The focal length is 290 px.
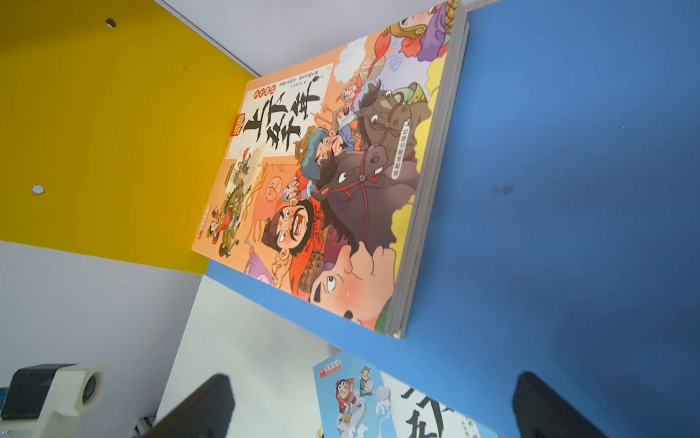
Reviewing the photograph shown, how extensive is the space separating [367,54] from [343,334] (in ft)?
0.535

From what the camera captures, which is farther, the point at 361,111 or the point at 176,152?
the point at 176,152

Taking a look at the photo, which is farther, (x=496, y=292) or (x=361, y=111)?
(x=361, y=111)

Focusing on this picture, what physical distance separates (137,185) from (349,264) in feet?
0.707

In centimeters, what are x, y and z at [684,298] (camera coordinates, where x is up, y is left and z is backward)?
(-2.4, -10.7, -8.6)

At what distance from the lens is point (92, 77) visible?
237mm

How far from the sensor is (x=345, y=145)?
0.183m

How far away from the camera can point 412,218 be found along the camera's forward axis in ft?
0.462

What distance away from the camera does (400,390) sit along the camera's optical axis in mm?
266

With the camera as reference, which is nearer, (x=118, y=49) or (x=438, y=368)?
(x=438, y=368)

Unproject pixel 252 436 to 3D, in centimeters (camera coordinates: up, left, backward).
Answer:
(-27.5, 13.2, -40.5)

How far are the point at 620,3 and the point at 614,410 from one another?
0.151 metres

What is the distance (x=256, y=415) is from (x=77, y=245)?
30.1cm

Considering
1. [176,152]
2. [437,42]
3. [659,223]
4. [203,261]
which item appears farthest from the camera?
[203,261]

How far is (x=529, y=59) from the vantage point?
140 mm

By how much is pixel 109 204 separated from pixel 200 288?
1.365 feet

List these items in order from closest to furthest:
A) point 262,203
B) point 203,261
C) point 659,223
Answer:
point 659,223
point 262,203
point 203,261

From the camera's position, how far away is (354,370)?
303 millimetres

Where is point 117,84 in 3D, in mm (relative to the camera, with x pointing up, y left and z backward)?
(99, 183, -247)

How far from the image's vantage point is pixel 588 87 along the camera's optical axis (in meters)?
0.120

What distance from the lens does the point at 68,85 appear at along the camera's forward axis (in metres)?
0.229

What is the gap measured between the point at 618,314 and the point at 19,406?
37.0 cm

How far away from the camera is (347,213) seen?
16.5 centimetres
